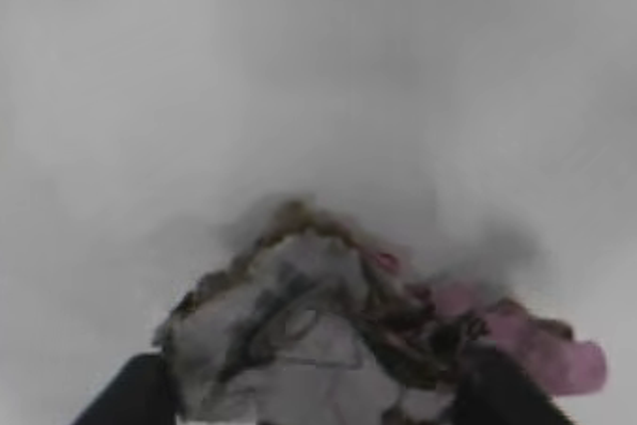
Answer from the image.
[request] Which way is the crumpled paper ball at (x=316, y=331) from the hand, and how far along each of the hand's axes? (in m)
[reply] 0.001 m to the right, 0.011 m up, 0.006 m back
